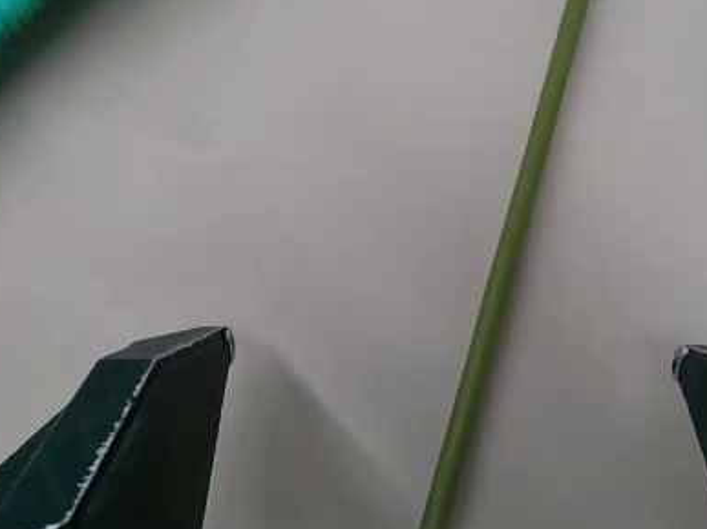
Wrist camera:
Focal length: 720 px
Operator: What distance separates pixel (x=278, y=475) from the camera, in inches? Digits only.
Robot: 4.2
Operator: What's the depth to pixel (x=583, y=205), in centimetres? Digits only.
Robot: 11.9
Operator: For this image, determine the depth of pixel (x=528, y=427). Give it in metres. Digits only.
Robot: 0.107
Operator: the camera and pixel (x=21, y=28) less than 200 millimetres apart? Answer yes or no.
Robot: yes
